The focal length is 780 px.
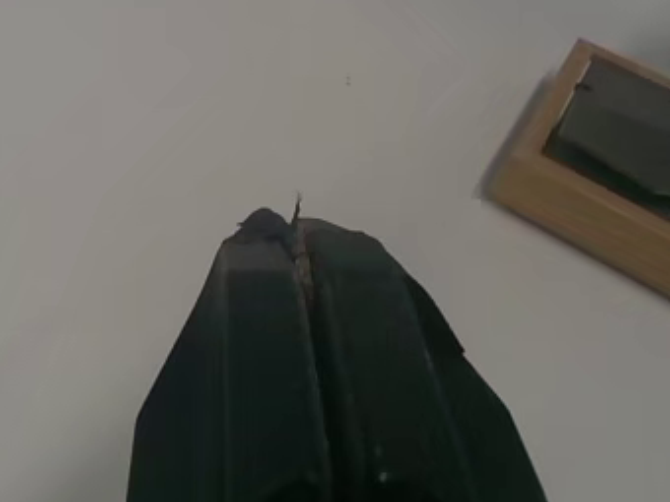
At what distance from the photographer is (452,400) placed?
7.0cm

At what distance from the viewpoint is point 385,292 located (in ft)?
0.252

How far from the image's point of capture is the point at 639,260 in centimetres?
29.3

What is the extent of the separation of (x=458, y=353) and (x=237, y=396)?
2.2 cm

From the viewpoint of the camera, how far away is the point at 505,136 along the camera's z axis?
1.116ft

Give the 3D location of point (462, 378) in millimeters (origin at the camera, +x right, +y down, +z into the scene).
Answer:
(11, 11, 72)

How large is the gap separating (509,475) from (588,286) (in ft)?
0.776

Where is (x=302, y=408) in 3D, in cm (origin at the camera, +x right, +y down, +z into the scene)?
(-0.3, 1.2, 6.3)

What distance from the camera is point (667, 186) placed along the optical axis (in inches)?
11.87

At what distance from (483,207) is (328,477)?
249 mm

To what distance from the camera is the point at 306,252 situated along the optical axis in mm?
83

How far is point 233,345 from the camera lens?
68 millimetres

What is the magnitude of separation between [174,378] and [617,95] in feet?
1.039

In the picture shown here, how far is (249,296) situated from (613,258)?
24.6 centimetres

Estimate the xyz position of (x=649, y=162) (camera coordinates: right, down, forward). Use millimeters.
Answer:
(118, -35, 311)

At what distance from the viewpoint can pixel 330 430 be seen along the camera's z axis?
0.065 metres

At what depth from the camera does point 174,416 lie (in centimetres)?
6.5
